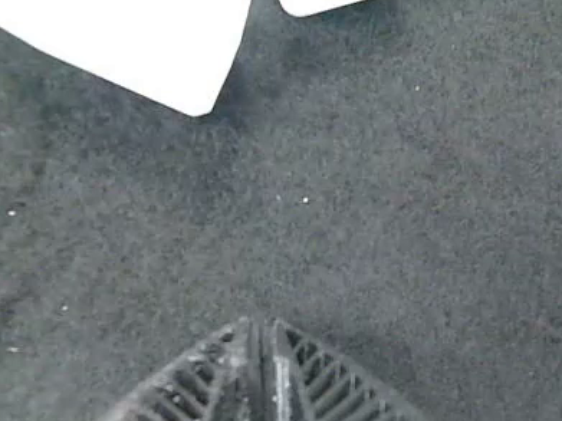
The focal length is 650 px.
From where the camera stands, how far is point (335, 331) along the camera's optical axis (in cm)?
14.4

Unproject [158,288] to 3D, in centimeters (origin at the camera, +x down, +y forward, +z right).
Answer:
(1.6, 13.7, -2.5)

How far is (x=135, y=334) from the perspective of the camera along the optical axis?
135 mm

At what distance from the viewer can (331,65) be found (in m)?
0.152

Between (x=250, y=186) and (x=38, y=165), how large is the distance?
0.142 feet

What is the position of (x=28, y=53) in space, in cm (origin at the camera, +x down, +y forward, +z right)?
(-3.2, 13.8, -5.1)

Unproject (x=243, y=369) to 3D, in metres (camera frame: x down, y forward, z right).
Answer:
(0.028, 0.115, -0.007)

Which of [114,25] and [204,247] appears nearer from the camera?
[114,25]

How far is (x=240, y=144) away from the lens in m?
0.145

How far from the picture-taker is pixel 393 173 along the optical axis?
15.2cm

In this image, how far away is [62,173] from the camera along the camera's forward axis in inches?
5.37

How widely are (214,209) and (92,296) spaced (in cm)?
3.1

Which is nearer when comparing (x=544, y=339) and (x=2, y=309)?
(x=2, y=309)

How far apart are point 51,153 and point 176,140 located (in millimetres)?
25

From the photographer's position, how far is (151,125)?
0.141 meters

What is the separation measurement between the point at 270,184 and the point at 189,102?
2.8 centimetres

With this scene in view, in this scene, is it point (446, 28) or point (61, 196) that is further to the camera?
point (446, 28)

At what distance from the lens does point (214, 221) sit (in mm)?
141

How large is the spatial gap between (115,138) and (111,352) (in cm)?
4.4

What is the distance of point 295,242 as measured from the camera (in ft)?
0.474

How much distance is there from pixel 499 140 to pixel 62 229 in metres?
0.103
